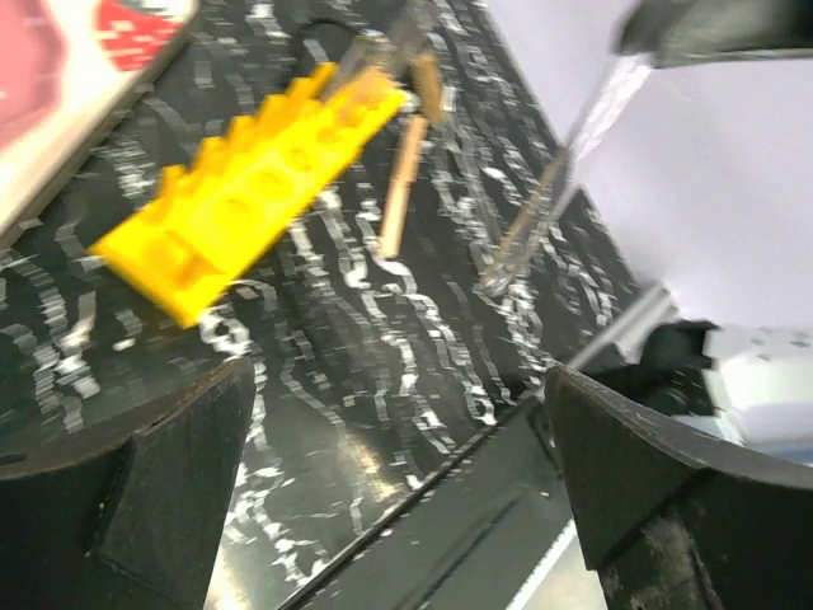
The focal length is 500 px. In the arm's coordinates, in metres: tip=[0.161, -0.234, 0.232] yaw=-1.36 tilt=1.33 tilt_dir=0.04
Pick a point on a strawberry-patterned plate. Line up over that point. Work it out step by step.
Strawberry-patterned plate: at (78, 57)
Going straight down, the gripper lands at: (208, 451)
Gap right in the picture ≈ -0.135 m
Gap up in the picture ≈ 0.260 m
Picture right, in the arm's axes = (cos(yaw), sin(yaw)) = (cos(-1.36), sin(-1.36)) = (0.209, -0.978)
Picture up, in the arm's axes = (-sin(yaw), cos(yaw)) = (0.978, 0.209)
Move = gap right × picture right + gap up × picture up = -0.135 × (0.209, -0.978) + 0.260 × (0.978, 0.209) = (0.226, 0.186) m
New position = tip + move = (0.161, -0.234) + (0.226, 0.186) = (0.387, -0.048) m
Distance to move = √(0.226² + 0.186²) = 0.293 m
Lined up to begin with (within 0.02 m)? 0.293 ≥ 0.02, so no
